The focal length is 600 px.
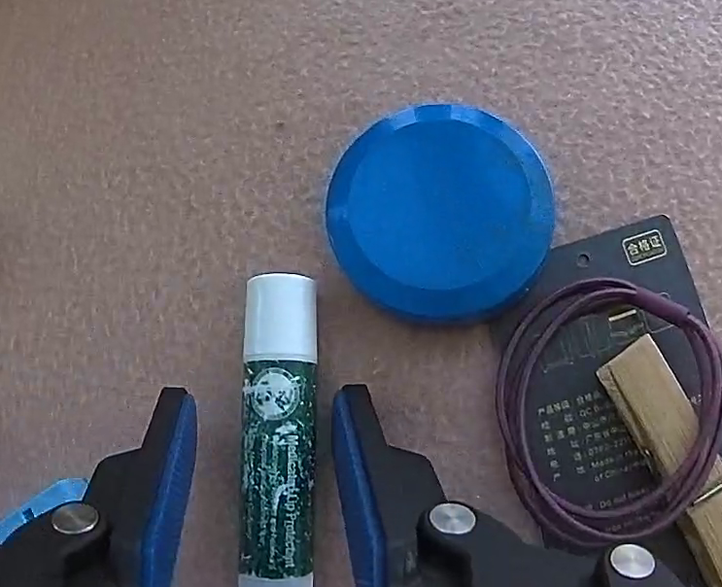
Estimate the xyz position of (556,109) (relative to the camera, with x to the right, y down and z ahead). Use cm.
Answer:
(5.0, -4.4, 13.9)

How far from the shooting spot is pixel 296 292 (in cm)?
12.6

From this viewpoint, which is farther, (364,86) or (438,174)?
(364,86)

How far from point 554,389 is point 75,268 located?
0.125 meters

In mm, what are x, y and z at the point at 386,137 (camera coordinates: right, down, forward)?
(6, -34, 130)

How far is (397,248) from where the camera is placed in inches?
4.88

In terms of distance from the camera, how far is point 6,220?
0.158 meters

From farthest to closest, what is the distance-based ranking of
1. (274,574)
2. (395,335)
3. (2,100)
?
1. (2,100)
2. (395,335)
3. (274,574)

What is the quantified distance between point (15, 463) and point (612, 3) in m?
0.208

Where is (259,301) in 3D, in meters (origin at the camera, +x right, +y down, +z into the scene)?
(-0.021, 0.002, 0.125)

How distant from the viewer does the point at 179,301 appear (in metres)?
0.143

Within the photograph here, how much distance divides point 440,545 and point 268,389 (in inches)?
2.11

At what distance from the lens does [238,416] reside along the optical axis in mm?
133

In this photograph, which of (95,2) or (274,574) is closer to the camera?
(274,574)

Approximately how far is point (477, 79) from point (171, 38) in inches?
3.64

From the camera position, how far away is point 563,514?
0.363ft

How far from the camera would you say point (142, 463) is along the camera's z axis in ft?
0.306

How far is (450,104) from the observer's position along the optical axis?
0.130 m

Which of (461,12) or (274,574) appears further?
(461,12)

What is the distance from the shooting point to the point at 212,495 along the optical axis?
0.130m

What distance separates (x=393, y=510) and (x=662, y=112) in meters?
0.116

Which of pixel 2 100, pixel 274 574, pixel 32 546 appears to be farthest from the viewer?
pixel 2 100

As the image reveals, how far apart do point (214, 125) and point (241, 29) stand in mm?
33
